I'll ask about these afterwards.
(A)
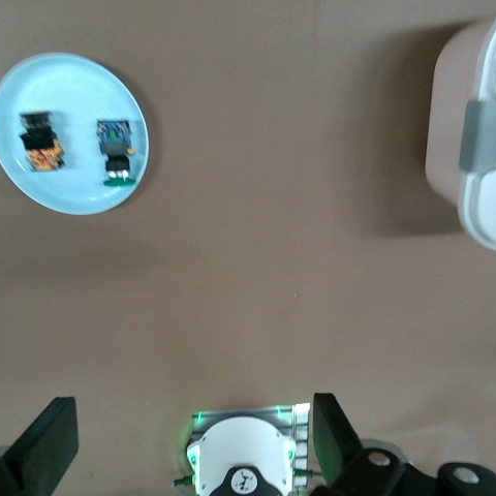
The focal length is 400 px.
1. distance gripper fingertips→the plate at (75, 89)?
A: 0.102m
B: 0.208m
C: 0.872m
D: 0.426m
D
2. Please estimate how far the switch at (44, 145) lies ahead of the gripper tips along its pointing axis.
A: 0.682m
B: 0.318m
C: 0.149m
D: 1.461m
B
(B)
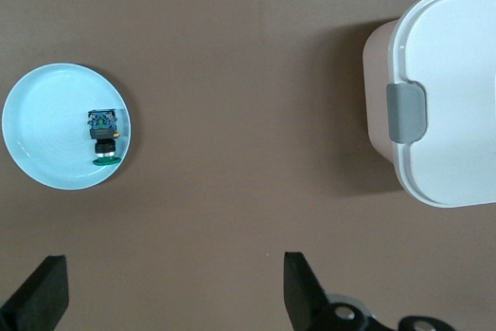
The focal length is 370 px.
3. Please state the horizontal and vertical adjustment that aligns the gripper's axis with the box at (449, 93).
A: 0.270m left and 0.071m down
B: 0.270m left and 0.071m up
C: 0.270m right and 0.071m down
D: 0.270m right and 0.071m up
D
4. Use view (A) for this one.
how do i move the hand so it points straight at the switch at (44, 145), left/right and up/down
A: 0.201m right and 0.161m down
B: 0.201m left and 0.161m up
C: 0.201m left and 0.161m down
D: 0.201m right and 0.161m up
B
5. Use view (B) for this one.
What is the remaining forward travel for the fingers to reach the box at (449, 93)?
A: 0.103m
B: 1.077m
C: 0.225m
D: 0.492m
C
